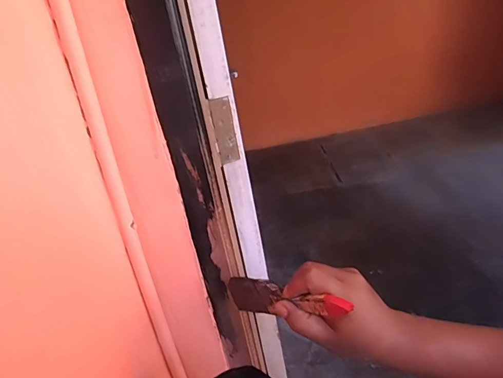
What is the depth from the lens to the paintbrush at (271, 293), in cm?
40.4
